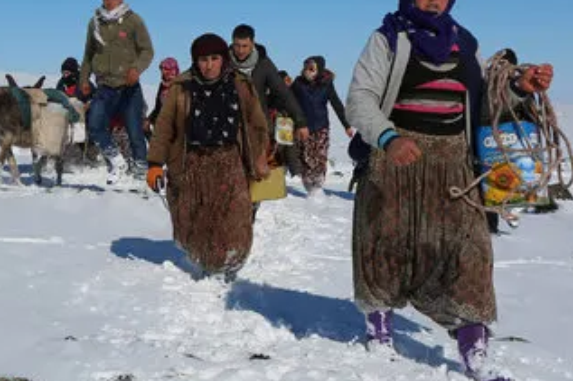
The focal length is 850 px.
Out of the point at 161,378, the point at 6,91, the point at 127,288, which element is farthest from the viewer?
the point at 6,91

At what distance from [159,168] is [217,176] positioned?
1.37ft

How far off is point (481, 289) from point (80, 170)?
9.75m

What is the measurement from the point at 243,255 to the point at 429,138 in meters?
2.21

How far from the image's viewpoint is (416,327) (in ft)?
17.4

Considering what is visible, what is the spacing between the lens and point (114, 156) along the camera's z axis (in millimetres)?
10263

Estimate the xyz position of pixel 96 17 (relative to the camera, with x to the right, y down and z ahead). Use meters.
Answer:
(-2.07, -1.89, 9.05)

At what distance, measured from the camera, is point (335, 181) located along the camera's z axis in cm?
1459

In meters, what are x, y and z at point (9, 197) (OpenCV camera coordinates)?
(-2.97, 0.09, 8.95)

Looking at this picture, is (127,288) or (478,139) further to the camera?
(127,288)

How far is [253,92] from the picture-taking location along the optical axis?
605 cm

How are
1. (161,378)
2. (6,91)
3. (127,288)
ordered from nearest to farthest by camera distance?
(161,378) < (127,288) < (6,91)

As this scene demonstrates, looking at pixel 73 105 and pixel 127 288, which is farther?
pixel 73 105

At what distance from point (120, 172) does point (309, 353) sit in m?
8.10

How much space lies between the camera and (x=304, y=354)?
434 centimetres

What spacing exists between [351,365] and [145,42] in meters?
5.75

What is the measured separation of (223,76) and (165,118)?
0.50 m

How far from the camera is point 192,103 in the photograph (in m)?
5.92

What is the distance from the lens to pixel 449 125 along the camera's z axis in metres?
4.19

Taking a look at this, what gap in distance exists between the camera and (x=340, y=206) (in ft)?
36.4

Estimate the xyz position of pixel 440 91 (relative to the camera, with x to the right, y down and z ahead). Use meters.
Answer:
(0.73, -0.48, 4.13)

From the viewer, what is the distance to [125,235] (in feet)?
25.1

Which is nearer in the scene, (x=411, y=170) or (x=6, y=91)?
(x=411, y=170)
